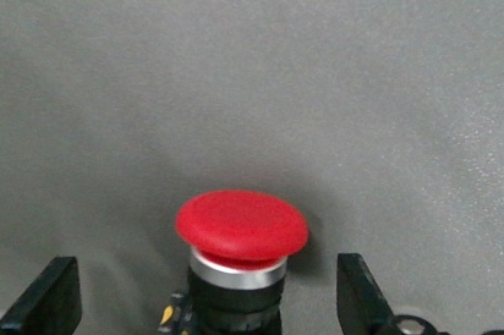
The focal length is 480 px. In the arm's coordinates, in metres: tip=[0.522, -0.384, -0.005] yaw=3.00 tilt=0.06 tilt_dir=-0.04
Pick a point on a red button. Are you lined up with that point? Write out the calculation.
Red button: pixel (239, 270)
Where the gripper would land: (210, 289)
Error right in the picture: about 0.013 m
Error up in the picture: about 0.022 m
Picture right, in the arm's axes = (cos(yaw), sin(yaw)) = (cos(3.00), sin(3.00)) = (-0.990, 0.141)
Picture up, in the arm's axes = (-sin(yaw), cos(yaw)) = (-0.141, -0.990)
Move = error right * picture right + error up * picture up = 0.013 * (-0.990, 0.141) + 0.022 * (-0.141, -0.990) = (-0.016, -0.020) m
Target = tip + move = (0.522, -0.384) + (-0.016, -0.020) = (0.506, -0.404) m
Length of the move = sqrt((-0.016)^2 + (-0.020)^2) = 0.026 m
Lined up (within 0.02 m)? 0.026 >= 0.02, so no
